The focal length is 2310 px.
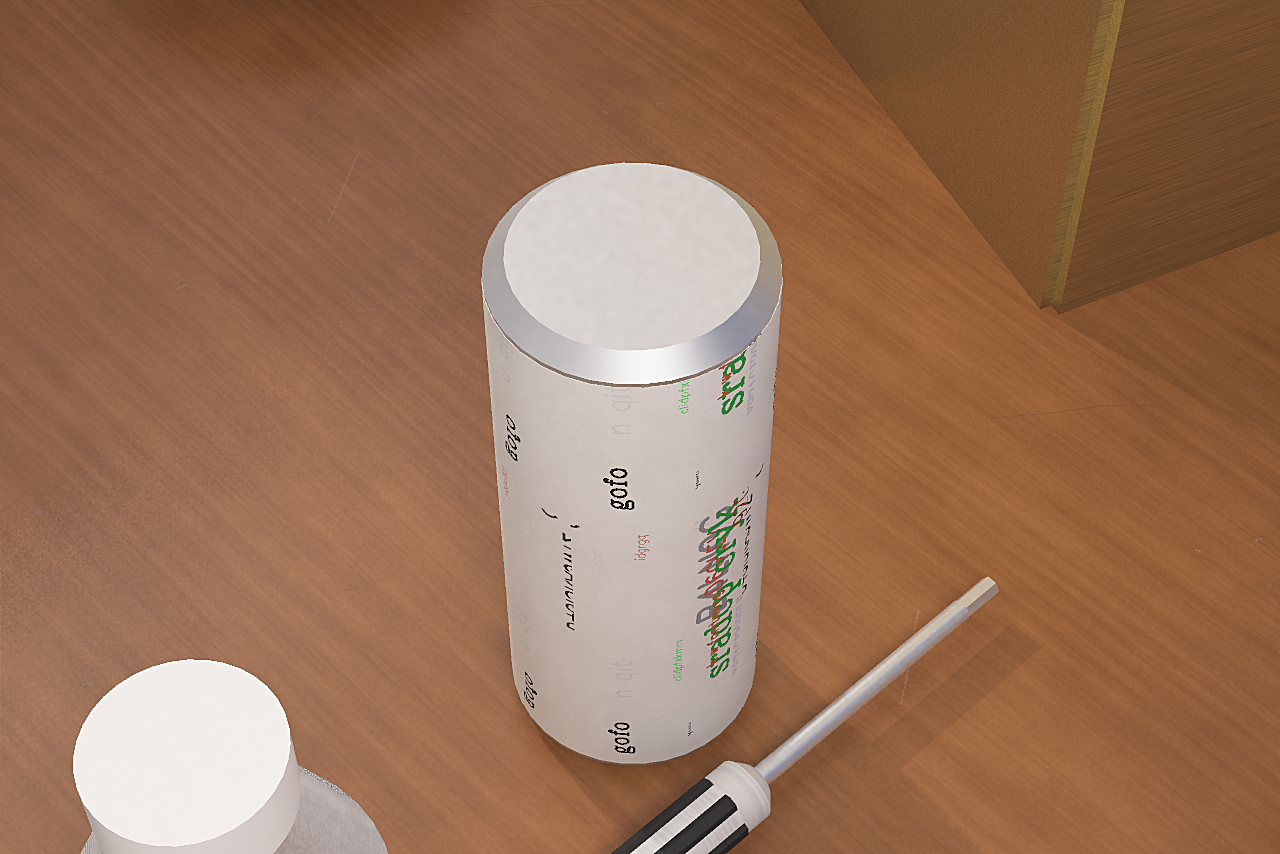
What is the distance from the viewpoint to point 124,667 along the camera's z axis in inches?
20.05

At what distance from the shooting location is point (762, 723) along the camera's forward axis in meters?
0.500

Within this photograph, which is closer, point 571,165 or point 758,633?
point 758,633

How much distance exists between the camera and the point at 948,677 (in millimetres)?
507

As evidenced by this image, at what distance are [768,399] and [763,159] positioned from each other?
0.199 meters

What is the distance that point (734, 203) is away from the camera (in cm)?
41.2

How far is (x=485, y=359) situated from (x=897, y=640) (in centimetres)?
12.6

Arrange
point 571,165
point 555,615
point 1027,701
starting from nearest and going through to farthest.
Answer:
point 555,615 → point 1027,701 → point 571,165

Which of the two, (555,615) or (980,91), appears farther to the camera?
(980,91)

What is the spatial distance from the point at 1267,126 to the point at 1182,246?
0.038 m

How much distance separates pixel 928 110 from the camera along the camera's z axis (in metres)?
0.595

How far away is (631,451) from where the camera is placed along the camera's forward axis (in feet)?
1.329

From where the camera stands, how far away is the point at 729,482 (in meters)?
0.423

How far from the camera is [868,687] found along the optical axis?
0.494 meters

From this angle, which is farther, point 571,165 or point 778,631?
point 571,165

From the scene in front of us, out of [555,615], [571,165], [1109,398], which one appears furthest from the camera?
[571,165]

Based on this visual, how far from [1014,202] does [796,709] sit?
14.6 centimetres

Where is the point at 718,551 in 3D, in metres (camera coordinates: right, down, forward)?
(0.015, 0.024, 0.438)

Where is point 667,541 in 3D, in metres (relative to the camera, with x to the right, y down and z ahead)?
(0.005, 0.021, 0.427)

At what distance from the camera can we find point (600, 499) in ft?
1.368

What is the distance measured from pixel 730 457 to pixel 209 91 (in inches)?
10.41

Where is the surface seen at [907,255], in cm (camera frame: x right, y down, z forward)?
(6.8, -4.4, 58.7)

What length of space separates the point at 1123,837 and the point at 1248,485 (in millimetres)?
101
